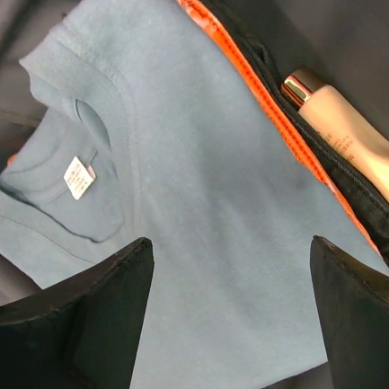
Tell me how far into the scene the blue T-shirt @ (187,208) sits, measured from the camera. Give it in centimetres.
19.4
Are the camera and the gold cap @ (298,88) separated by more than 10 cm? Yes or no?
yes
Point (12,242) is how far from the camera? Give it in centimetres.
31.0
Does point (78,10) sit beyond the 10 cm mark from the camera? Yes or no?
yes
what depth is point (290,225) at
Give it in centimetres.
17.5
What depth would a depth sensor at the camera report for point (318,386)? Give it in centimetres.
25.8
